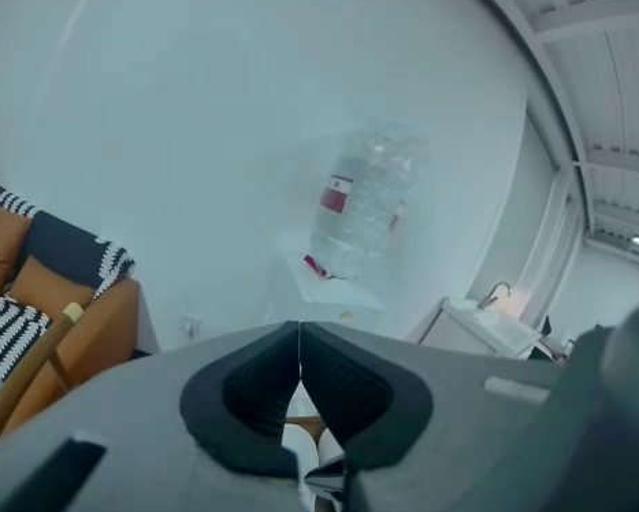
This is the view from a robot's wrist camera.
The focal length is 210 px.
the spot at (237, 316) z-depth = 33.6 in
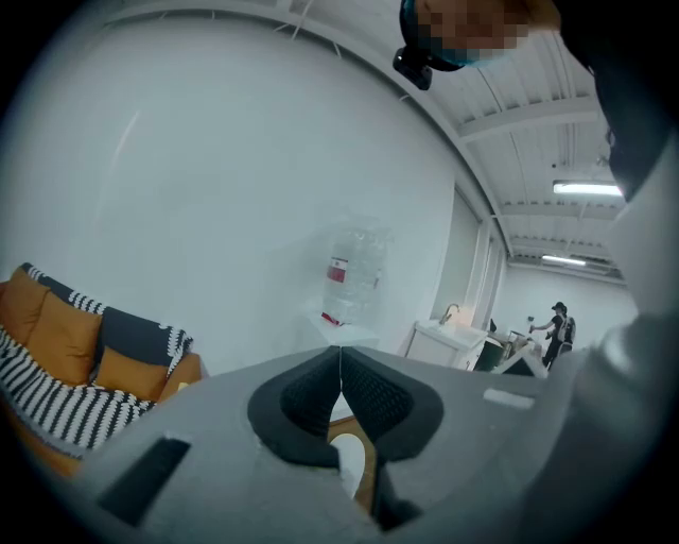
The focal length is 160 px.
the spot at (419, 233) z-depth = 47.9 in
